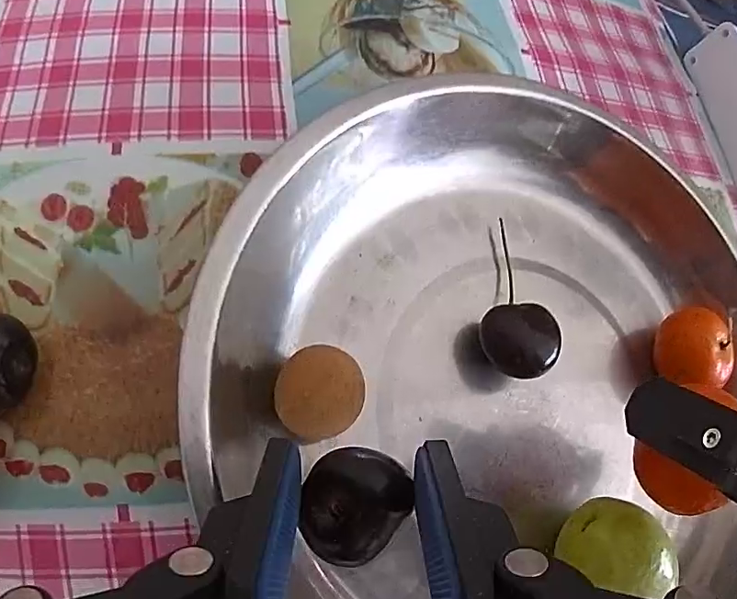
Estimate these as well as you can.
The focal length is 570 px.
the point at (496, 297)-the point at (449, 28) closer to camera: the point at (496, 297)
the point at (199, 349)/the point at (408, 582) farther from lens: the point at (408, 582)
proximity winner the point at (360, 322) vs the point at (249, 232): the point at (249, 232)
the point at (479, 582) camera depth: 7.4 cm
d(the point at (479, 582), the point at (496, 297)): 14.1 cm
